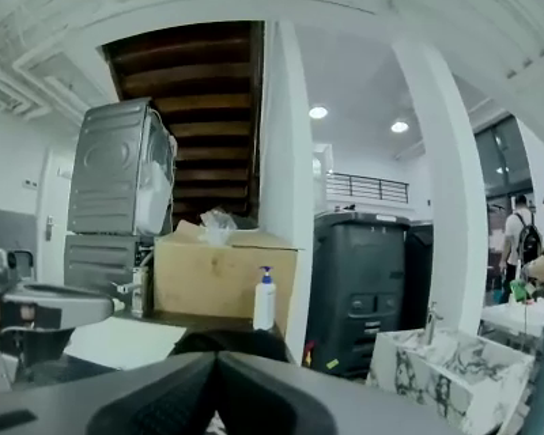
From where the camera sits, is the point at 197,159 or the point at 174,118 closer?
the point at 174,118

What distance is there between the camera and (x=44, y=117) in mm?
1417

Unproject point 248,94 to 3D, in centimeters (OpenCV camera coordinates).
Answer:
(-17.4, -117.6, 185.7)

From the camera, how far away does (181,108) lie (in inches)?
68.63

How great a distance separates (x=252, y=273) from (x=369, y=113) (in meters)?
3.459

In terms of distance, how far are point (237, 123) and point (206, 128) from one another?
1.055ft

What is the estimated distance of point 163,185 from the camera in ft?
3.965

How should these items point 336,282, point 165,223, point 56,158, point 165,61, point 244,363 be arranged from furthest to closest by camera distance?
point 56,158 > point 165,61 > point 165,223 > point 336,282 > point 244,363

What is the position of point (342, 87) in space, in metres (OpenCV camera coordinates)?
(0.983, -1.703, 2.601)

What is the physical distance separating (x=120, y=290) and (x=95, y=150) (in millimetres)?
974

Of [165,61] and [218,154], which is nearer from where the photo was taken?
[165,61]

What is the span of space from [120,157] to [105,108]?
421 millimetres

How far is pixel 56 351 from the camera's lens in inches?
3.97

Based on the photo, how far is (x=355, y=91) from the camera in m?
2.661

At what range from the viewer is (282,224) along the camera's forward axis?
123.4cm

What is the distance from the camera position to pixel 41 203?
59.58 inches

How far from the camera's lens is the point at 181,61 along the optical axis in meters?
1.510

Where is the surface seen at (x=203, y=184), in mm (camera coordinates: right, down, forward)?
(-852, -443, 2511)

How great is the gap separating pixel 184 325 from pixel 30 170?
2.774 m

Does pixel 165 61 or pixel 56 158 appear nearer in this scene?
pixel 165 61

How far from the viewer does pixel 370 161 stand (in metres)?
4.211

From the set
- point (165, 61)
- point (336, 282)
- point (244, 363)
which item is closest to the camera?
point (244, 363)

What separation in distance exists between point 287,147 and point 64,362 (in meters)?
1.292
